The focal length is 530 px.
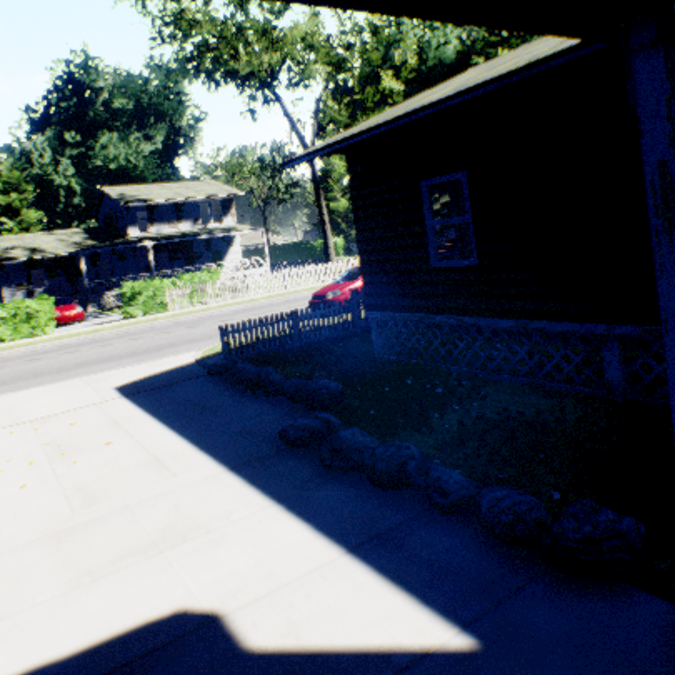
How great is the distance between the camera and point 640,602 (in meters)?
4.18

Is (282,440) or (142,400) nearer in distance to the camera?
(282,440)

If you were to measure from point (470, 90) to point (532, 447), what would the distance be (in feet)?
14.9

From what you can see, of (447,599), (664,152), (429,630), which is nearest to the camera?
(664,152)

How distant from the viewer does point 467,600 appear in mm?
4315

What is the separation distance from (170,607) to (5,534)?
8.98 ft

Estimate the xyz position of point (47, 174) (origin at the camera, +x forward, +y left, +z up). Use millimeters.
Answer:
(55016, 32796, 18436)

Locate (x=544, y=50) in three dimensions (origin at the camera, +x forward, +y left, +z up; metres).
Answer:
(7.10, -2.77, 3.90)

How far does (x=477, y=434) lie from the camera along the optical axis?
23.9 feet

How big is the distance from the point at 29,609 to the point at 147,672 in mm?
1513

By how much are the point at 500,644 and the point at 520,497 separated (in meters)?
1.38

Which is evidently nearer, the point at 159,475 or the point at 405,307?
the point at 159,475

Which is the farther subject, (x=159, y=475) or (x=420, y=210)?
(x=420, y=210)

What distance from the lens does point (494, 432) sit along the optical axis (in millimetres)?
7350

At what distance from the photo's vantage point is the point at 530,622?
407cm

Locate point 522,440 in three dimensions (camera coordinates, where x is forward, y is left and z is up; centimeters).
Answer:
(701, -219, -119)

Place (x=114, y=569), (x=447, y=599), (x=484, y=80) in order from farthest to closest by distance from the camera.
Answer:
(x=484, y=80) → (x=114, y=569) → (x=447, y=599)

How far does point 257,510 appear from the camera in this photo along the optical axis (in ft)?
19.4

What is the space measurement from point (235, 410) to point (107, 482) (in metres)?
2.80

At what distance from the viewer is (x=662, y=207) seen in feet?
10.2

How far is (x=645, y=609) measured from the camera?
4.11 meters

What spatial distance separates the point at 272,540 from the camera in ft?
17.4

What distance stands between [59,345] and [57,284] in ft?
73.0
